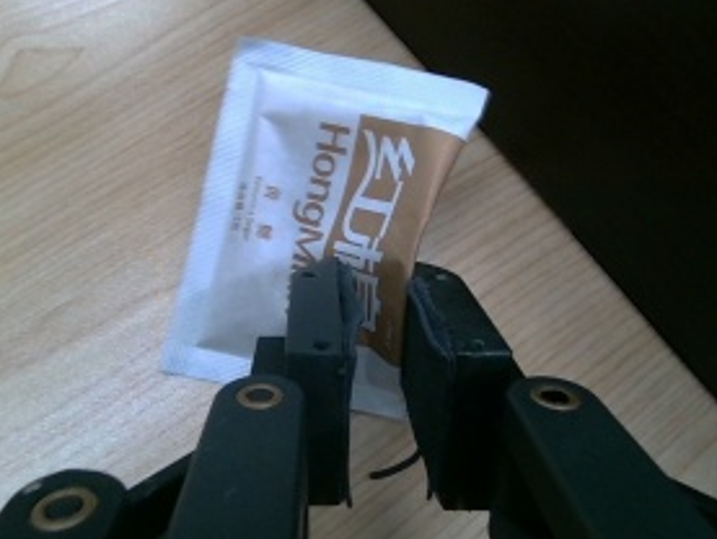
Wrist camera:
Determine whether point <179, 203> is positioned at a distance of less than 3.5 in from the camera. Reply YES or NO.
NO

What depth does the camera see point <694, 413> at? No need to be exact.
5 in

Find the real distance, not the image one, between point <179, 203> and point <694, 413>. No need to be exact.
5 in

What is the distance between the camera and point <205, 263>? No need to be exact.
4 in

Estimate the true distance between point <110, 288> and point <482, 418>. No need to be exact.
3 in

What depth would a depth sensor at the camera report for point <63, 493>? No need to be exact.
2 in

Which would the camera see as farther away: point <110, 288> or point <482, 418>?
point <110, 288>

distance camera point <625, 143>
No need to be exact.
4 in

